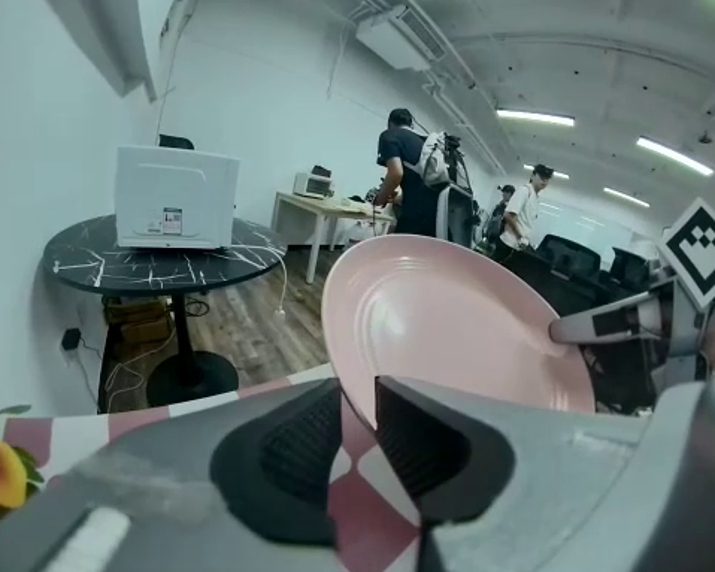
Say the depth of the pink plate at pixel x=466, y=323.
0.2 meters
The surface at x=505, y=173 vs the surface at x=433, y=335: how much deeper into the scene is the first?
4.9 meters
What's the camera depth reading for the surface at x=197, y=315?
1.3 meters
How far into the scene is the surface at x=287, y=344, counting from the camera?
1.3 meters
